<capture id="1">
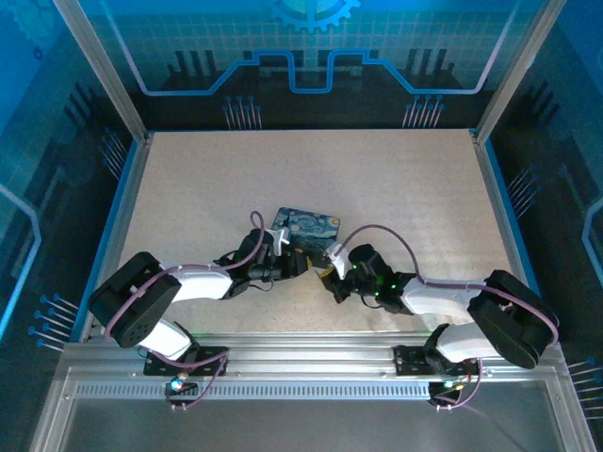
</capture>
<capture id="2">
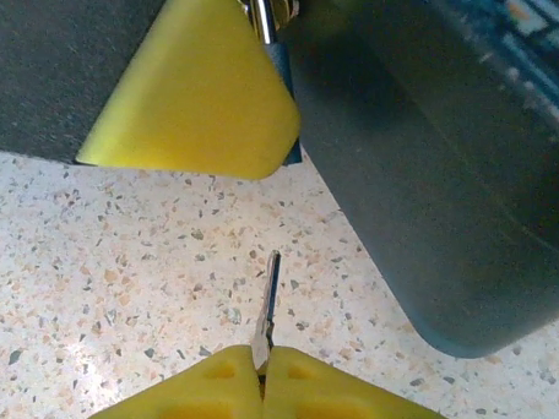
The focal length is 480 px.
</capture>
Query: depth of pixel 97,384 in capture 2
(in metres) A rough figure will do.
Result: About 0.15 m
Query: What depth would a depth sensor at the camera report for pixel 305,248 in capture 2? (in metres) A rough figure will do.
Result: About 0.15 m
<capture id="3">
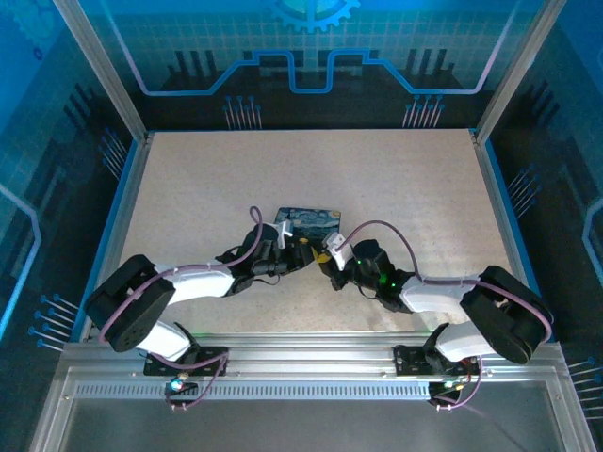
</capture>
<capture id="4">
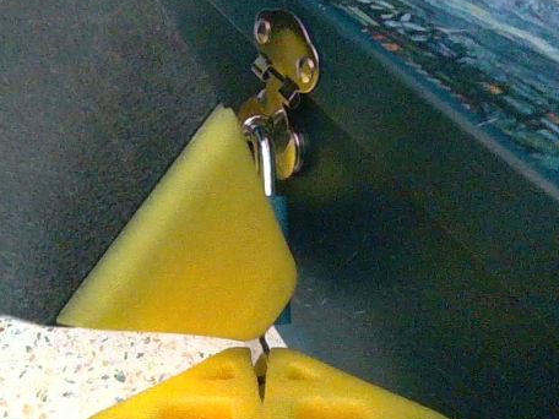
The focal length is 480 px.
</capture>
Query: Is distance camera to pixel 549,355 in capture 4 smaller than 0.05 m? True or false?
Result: False
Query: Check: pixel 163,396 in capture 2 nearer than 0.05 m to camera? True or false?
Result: False
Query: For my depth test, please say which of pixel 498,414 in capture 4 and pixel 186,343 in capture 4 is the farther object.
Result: Pixel 186,343 in capture 4
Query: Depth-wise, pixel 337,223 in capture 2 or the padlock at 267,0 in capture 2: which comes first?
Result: The padlock at 267,0 in capture 2
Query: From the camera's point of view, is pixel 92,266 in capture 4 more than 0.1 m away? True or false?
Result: False
